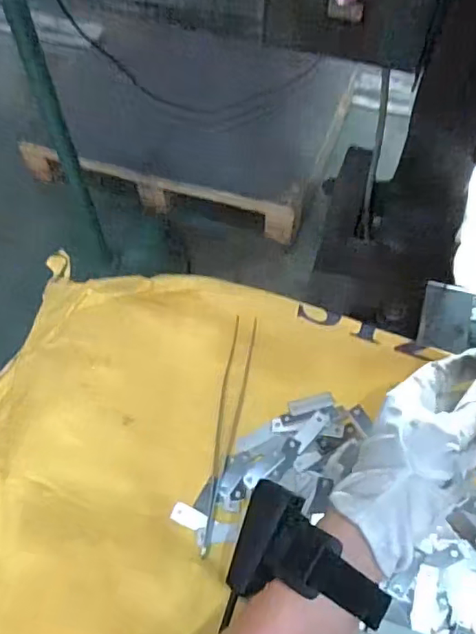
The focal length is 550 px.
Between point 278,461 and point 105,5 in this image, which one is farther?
point 105,5

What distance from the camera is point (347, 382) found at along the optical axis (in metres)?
0.433

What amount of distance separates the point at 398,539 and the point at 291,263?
1097 mm

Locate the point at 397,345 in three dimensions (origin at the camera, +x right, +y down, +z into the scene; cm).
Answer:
(12.9, 2.3, 44.1)

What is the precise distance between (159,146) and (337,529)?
3.937ft

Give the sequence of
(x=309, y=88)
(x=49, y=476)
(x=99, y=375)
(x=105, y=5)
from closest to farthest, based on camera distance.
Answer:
(x=49, y=476), (x=99, y=375), (x=309, y=88), (x=105, y=5)

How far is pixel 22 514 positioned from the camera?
0.369m

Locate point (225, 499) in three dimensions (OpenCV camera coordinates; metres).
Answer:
(-0.009, 0.132, 0.387)

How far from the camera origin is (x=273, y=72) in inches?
52.33

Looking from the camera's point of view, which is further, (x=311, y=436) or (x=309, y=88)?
(x=309, y=88)

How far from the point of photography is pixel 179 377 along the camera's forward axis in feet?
1.410

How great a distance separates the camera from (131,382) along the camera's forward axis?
1.385 feet

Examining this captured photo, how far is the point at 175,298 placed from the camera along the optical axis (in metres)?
0.461

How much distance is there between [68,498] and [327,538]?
0.185m

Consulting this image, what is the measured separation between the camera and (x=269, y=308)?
0.465 m

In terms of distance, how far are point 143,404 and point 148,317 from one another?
73 millimetres

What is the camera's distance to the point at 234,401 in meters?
0.424

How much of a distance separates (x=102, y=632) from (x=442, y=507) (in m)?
0.229

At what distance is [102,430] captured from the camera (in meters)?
0.402

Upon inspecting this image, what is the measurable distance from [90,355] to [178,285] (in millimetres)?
97

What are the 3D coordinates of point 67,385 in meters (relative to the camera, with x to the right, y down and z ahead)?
(-0.131, 0.053, 0.416)

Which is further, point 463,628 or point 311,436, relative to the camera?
point 311,436

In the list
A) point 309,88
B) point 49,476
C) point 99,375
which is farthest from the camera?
point 309,88
